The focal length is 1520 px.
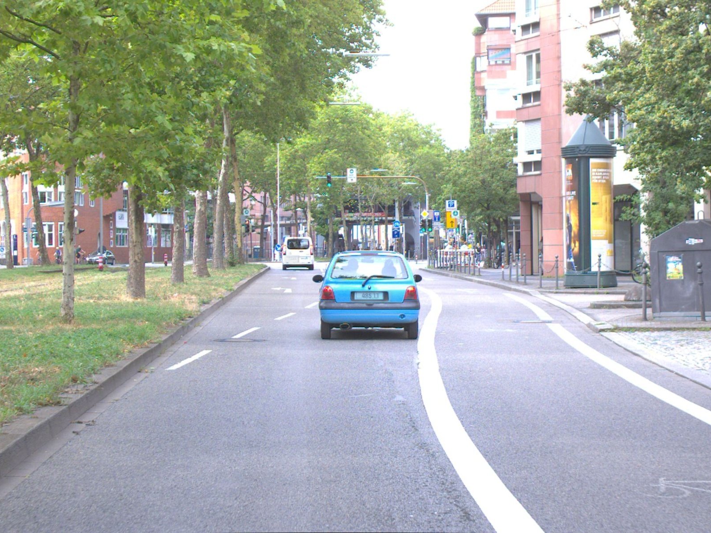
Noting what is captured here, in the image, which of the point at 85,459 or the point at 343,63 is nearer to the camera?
the point at 85,459

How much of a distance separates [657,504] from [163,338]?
12.5 metres

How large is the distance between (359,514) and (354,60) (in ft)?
163

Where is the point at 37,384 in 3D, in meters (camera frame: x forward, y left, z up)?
(13.52, 2.83, -1.05)

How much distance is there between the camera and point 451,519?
841 cm

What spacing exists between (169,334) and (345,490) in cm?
1283

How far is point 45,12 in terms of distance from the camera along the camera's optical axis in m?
20.8

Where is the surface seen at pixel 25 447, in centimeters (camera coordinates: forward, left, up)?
(1021, 221, -121)

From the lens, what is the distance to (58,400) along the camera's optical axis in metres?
12.5

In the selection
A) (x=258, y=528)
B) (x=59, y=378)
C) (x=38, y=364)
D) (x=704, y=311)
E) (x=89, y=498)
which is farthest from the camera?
(x=704, y=311)

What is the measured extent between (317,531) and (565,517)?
148 cm

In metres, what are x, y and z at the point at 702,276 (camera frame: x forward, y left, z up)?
(27.40, -6.22, -0.17)

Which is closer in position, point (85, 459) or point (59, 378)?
point (85, 459)

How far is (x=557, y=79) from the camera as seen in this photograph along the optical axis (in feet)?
195

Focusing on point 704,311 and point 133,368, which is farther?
point 704,311

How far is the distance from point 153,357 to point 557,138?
4285 cm

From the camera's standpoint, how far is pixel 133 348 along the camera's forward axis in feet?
59.9

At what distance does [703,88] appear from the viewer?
28.2m

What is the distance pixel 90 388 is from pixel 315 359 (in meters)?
6.18

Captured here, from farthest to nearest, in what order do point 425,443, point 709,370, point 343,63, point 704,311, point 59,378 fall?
point 343,63, point 704,311, point 709,370, point 59,378, point 425,443

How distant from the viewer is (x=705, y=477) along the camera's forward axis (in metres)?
10.1

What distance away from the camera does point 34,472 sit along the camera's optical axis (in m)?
10.00

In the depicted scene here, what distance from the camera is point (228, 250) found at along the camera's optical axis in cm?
6631
